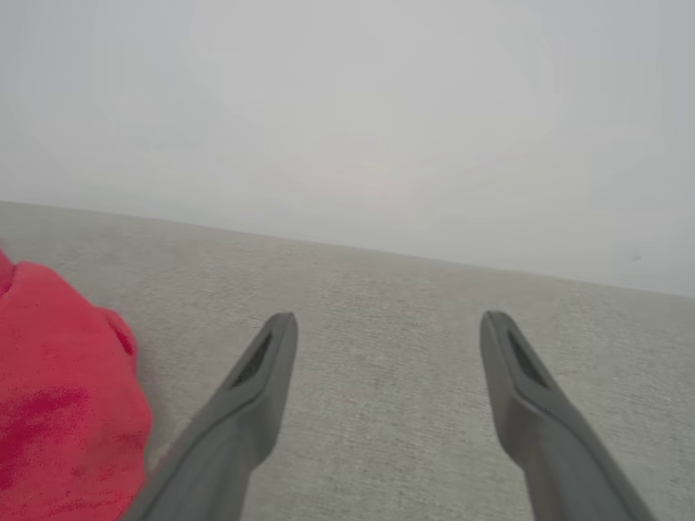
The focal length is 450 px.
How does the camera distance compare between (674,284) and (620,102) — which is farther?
(674,284)

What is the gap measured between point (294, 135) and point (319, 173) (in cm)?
5.2

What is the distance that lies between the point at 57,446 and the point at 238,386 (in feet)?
0.418

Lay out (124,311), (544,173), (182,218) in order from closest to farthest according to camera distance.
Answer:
(124,311) < (544,173) < (182,218)

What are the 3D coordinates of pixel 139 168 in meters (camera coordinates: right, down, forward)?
(-0.270, -0.120, 0.606)

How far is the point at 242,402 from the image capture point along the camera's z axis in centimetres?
9.4

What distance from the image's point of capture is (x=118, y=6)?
19.77 inches

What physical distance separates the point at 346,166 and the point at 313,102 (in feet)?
0.265

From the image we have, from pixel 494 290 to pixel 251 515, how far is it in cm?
23.6

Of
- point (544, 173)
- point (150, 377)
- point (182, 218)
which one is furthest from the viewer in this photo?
point (182, 218)

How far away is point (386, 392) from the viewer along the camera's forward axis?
25.6 cm

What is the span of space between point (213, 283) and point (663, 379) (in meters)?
0.311

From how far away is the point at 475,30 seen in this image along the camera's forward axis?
43.1 centimetres

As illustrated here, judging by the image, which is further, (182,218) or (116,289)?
(182,218)

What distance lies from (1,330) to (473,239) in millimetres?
460

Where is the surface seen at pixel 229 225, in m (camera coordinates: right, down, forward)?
(-0.157, -0.047, 0.616)

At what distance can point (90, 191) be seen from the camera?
649 mm

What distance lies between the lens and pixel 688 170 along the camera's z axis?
0.444 metres

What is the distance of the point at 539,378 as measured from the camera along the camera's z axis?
0.082m

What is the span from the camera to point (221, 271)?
0.369 meters

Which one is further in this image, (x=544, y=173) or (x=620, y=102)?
(x=544, y=173)

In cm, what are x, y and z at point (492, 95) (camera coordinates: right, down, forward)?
(15.0, -17.1, 45.7)

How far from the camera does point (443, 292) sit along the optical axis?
1.136 ft
